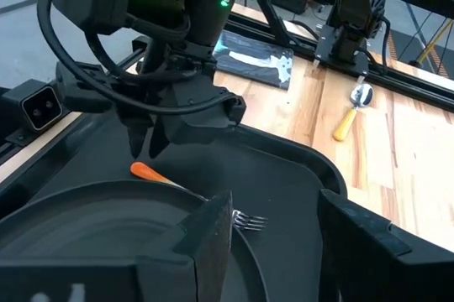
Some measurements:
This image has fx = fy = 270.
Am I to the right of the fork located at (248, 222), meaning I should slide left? yes
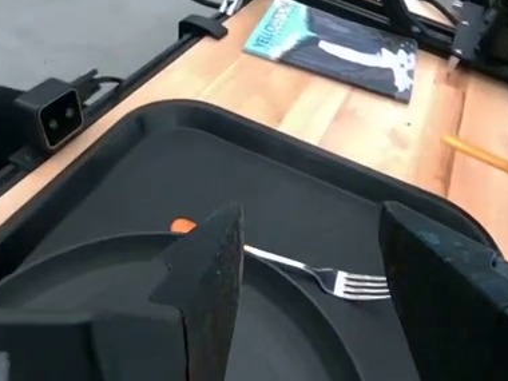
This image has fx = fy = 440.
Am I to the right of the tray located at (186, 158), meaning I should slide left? yes
